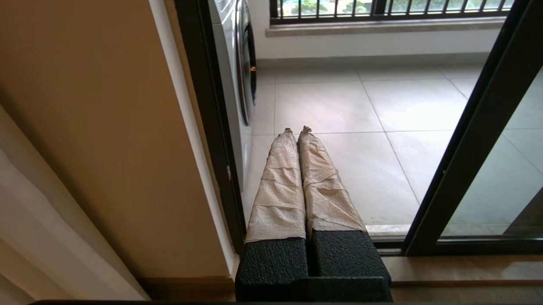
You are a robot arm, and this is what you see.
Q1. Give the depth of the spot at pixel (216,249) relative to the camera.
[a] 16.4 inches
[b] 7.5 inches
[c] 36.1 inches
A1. c

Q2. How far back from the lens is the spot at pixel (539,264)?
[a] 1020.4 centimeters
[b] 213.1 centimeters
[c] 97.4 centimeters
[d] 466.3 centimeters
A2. c

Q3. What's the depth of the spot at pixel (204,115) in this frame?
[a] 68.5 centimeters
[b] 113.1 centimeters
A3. a

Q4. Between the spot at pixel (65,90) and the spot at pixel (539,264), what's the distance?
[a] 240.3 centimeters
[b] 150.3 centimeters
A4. b

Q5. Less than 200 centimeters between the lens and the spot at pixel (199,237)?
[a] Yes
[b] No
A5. a

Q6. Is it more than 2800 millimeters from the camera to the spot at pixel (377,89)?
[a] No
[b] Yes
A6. a

